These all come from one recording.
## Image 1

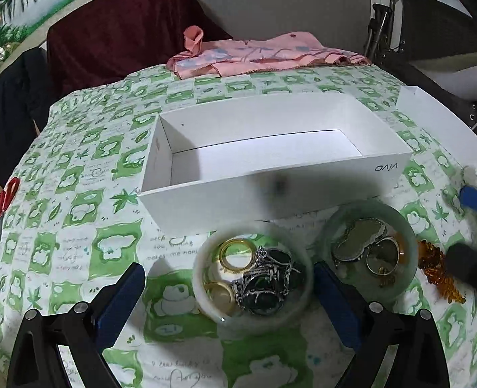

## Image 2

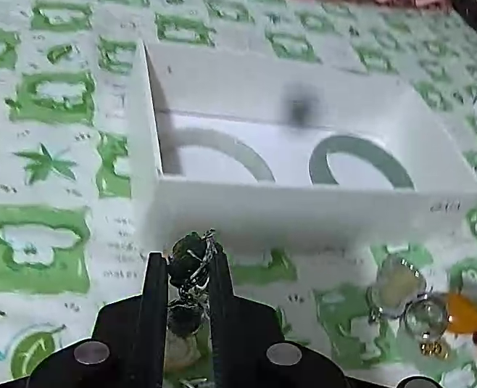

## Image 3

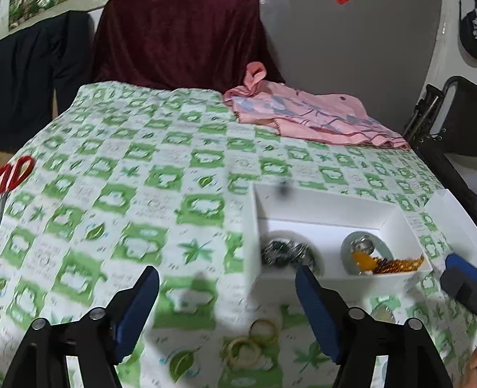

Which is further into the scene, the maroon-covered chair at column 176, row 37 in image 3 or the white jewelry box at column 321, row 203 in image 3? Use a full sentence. Out of the maroon-covered chair at column 176, row 37 in image 3 and the white jewelry box at column 321, row 203 in image 3, the one further from the camera is the maroon-covered chair.
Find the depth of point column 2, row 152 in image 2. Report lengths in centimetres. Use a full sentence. Relative to the camera, point column 2, row 152 in image 2 sits at a depth of 18.8 cm.
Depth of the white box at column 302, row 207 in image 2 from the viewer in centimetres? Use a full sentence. Relative to the camera, the white box at column 302, row 207 in image 2 sits at a depth of 18.6 cm.
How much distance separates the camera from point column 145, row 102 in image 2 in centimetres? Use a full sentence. The depth of point column 145, row 102 in image 2 is 17.9 cm.
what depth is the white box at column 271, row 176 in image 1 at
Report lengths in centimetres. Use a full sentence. Seen from the camera, the white box at column 271, row 176 in image 1 lies at a depth of 10.3 cm.
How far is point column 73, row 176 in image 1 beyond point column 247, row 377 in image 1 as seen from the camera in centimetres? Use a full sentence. The depth gap between point column 247, row 377 in image 1 and the farther point column 73, row 176 in image 1 is 11.1 cm.
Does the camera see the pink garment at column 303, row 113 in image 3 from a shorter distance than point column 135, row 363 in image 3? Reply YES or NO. NO
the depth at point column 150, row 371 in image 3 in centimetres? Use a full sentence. The z-distance from the camera to point column 150, row 371 in image 3 is 10.0 cm.
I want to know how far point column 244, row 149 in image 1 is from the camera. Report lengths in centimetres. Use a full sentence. The camera is separated from point column 244, row 149 in image 1 by 18.3 cm.
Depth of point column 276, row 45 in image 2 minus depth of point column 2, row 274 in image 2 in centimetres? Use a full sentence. The extra depth of point column 276, row 45 in image 2 over point column 2, row 274 in image 2 is 19.8 cm.
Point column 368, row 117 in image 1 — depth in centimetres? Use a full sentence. The camera depth at point column 368, row 117 in image 1 is 15.0 cm.
